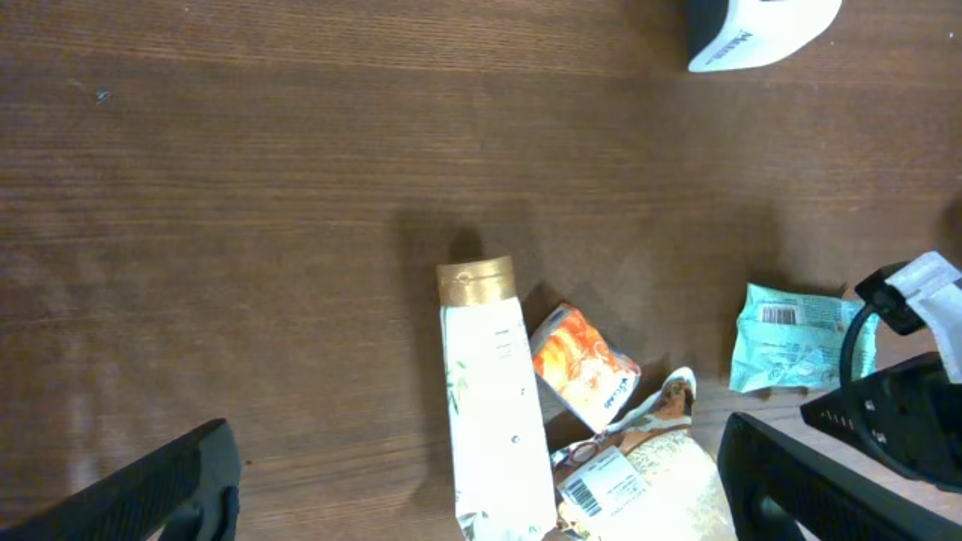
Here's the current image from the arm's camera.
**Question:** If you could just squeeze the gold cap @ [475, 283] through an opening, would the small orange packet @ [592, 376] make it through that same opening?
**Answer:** no

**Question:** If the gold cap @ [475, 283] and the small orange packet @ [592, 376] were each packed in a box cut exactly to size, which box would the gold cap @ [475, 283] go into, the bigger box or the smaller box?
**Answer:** the smaller box

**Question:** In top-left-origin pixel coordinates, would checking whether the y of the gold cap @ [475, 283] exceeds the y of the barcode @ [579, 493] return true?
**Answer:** no

